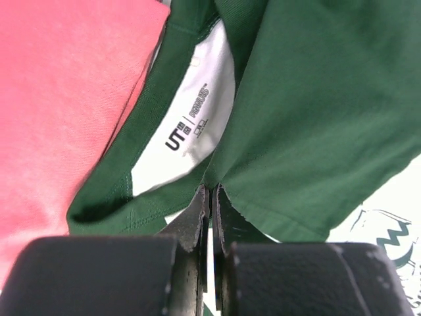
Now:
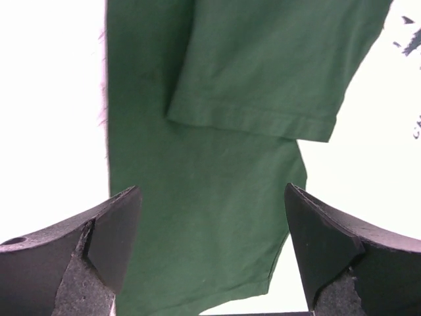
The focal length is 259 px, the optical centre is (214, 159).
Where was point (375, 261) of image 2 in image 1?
on the gripper
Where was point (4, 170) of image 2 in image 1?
out of view
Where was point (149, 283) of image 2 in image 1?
out of view
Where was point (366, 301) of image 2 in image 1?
on the gripper
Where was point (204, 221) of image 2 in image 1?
out of view
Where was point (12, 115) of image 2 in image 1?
out of view
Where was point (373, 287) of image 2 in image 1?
on the gripper
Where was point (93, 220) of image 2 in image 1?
on the gripper
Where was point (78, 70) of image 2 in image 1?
out of view
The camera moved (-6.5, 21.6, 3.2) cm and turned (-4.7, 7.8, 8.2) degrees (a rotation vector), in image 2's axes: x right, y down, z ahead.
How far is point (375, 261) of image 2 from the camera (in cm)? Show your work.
Same point in image 1: it moves with the camera, so can't triangulate
Depth by eye ≈ 6.4 cm
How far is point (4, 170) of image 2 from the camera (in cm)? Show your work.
Same point in image 1: out of view, so can't triangulate
Depth by eye ≈ 16.8 cm
